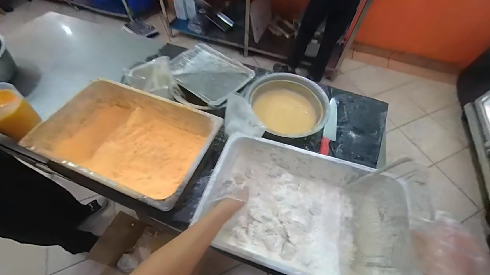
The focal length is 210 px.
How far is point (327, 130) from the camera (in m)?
0.852
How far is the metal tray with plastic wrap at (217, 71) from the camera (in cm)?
84.5
